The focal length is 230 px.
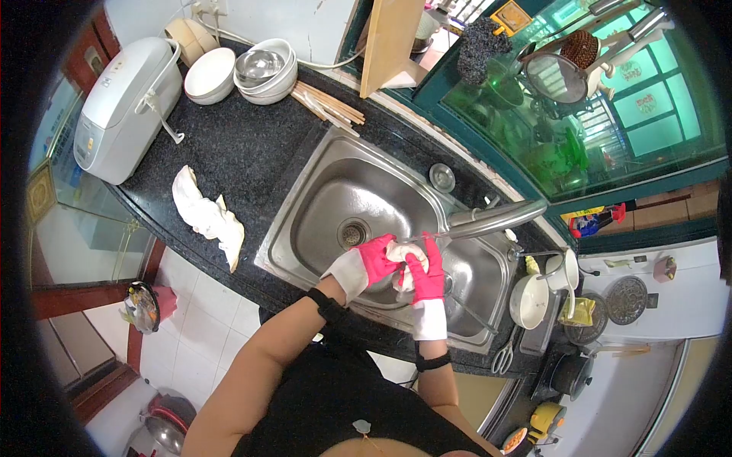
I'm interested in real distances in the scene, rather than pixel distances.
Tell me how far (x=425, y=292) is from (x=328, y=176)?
0.427 meters

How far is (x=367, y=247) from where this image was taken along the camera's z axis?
440mm

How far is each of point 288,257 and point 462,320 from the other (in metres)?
0.653

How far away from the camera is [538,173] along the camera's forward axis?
64.7 cm

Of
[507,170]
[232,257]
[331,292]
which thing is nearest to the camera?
[331,292]

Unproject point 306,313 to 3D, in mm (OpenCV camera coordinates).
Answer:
(-117, 139, 342)

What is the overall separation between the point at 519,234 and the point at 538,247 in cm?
12.5

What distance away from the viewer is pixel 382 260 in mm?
484

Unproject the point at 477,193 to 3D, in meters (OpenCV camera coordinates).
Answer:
(0.293, -0.100, 0.660)

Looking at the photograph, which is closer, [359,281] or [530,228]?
[359,281]

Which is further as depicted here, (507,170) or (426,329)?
(507,170)

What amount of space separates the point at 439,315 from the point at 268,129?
554mm

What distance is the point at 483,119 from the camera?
52.4 centimetres

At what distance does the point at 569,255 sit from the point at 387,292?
0.687 metres

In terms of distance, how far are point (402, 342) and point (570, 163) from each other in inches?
27.63

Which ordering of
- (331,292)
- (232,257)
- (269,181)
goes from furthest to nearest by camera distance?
(269,181) > (232,257) > (331,292)

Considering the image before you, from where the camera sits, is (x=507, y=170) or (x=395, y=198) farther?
(x=395, y=198)

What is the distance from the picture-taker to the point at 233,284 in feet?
1.363

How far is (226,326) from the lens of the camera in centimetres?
96.2

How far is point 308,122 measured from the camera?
51.6 cm

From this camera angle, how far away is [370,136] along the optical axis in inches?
22.46

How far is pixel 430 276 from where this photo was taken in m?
0.433

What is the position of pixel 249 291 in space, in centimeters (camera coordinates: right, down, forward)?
(-27.6, 13.7, 42.6)
